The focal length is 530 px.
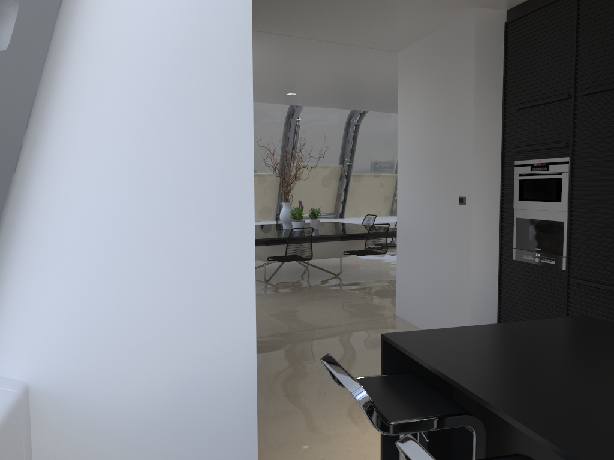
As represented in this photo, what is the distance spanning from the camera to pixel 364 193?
12.3m

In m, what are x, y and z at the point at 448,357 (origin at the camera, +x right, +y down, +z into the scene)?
(0.50, 0.45, 1.86)

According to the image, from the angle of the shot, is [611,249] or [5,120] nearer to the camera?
[5,120]

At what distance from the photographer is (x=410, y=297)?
18.5 feet

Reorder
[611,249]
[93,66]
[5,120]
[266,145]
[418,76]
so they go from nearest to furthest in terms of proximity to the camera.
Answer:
[5,120]
[93,66]
[611,249]
[418,76]
[266,145]

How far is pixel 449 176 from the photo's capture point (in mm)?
4800

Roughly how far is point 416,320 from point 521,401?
13.5 feet

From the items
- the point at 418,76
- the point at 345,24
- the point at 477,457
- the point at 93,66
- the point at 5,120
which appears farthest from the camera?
the point at 418,76

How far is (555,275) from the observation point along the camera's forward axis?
3934 mm

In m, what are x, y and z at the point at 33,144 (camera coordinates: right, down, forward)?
(-1.13, -0.35, 2.19)

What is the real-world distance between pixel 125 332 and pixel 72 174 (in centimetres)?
72

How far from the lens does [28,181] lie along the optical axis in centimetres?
220

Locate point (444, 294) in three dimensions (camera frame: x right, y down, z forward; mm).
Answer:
(1278, 599, 4939)

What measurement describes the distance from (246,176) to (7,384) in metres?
1.31

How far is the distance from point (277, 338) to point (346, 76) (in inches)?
146

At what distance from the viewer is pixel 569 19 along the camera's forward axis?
12.3 feet

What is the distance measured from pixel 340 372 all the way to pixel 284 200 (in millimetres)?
6951

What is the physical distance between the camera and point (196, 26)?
2315 millimetres

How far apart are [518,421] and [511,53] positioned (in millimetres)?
3759

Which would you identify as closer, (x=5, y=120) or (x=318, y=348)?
(x=5, y=120)

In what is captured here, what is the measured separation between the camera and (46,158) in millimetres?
2208

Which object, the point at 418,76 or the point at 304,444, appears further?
the point at 418,76

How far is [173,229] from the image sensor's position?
7.74ft
